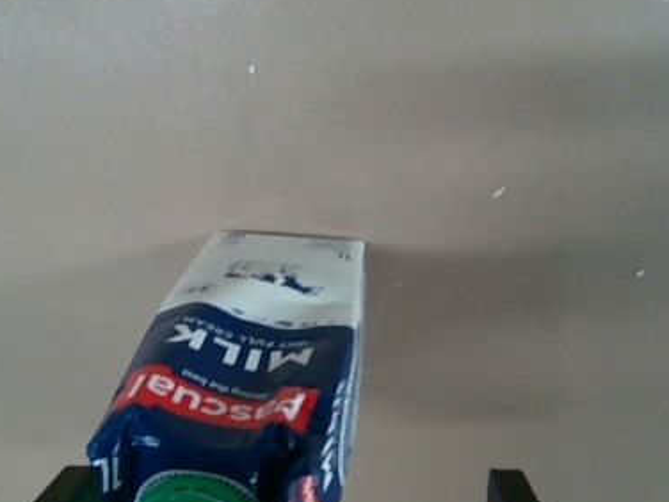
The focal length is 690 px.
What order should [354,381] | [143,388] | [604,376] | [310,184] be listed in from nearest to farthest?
[143,388] < [354,381] < [310,184] < [604,376]

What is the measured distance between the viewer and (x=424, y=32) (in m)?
0.316

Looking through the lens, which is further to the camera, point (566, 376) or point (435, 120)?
point (566, 376)

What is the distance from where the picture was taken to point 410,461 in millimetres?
383

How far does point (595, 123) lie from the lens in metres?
0.325

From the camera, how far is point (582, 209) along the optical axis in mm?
337

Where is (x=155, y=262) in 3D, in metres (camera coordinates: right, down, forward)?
(-0.092, 0.006, 0.354)

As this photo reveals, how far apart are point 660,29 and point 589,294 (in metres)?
0.130

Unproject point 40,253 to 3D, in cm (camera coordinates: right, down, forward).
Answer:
(-15.2, 0.1, 35.6)

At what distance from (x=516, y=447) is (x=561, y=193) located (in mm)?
143

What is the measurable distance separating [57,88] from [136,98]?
0.125ft

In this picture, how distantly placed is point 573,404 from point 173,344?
24.4 cm

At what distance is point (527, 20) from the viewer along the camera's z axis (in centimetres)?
31.3

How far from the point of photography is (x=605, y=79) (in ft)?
1.047

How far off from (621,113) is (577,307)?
0.099 m

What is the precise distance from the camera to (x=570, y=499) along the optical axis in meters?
0.387

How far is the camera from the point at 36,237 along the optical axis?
1.158 ft

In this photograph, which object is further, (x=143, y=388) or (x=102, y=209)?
(x=102, y=209)

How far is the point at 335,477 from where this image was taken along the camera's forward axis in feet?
0.674

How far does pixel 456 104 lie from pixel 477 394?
154 millimetres

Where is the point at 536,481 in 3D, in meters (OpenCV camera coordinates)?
(0.113, 0.129, 0.384)

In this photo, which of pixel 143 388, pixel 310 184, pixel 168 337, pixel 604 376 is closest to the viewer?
pixel 143 388

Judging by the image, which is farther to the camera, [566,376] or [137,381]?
[566,376]
